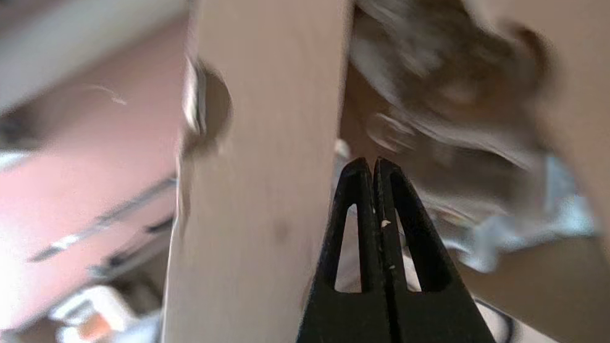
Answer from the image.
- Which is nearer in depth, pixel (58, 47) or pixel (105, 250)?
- Pixel (58, 47)
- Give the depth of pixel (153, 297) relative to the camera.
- 131 cm
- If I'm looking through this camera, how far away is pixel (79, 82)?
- 140 cm
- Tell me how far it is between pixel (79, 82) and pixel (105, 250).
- 58 cm
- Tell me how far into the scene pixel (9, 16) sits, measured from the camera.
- 142 cm
